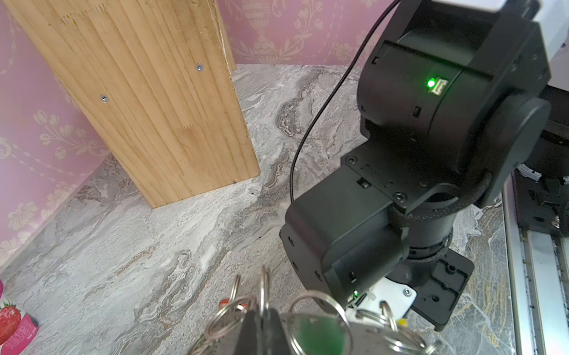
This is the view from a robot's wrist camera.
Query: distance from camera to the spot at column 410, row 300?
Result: 256 mm.
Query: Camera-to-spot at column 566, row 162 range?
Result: 381 mm.
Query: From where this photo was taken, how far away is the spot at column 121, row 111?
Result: 384 mm.
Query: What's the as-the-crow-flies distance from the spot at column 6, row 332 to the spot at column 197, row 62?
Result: 395 mm.
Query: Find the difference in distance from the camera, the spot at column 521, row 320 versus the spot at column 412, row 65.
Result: 171 mm.
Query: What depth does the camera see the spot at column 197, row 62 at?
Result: 367 mm.
